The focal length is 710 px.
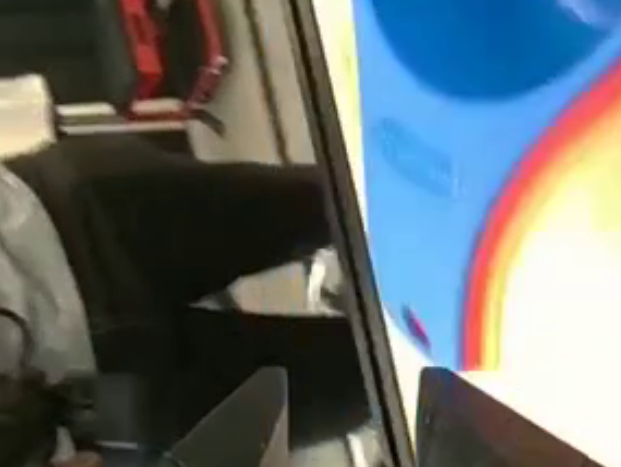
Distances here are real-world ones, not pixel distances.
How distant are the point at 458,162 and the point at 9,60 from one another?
230.2 centimetres

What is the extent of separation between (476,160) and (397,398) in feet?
0.457

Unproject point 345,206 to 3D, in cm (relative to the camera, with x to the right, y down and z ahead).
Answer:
(1.2, -0.9, 25.6)

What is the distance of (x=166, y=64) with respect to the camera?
228.1 cm

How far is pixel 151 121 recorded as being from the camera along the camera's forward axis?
231.6cm

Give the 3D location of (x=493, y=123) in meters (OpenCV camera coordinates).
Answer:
(0.028, -0.017, 0.112)

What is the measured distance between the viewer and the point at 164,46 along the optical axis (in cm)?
225.3

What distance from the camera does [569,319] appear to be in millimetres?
174

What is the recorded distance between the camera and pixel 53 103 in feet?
7.115

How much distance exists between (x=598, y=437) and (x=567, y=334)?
0.026 meters

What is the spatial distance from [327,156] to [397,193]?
0.418 feet

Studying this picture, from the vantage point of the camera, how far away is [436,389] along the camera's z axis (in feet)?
0.310

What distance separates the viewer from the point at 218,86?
2.195 meters

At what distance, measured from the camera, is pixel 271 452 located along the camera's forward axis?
0.248 ft

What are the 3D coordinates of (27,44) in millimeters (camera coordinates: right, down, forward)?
(-880, -582, 2187)

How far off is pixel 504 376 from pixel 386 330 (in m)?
0.054

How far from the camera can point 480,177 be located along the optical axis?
0.383 ft
